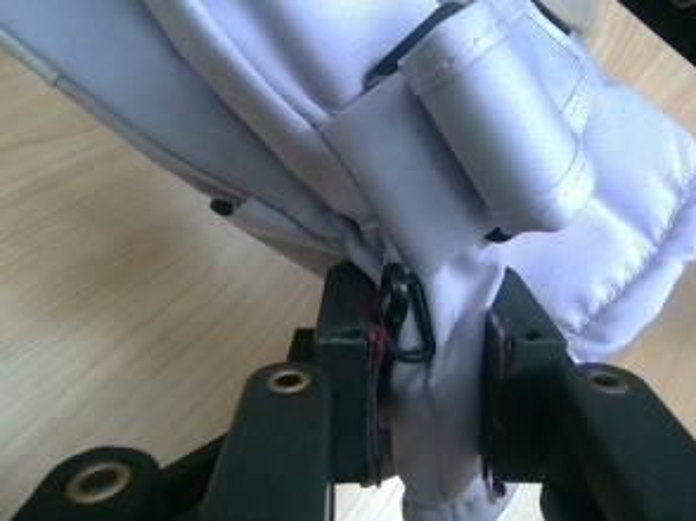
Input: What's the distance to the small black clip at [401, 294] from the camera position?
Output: Looks like 3 inches.
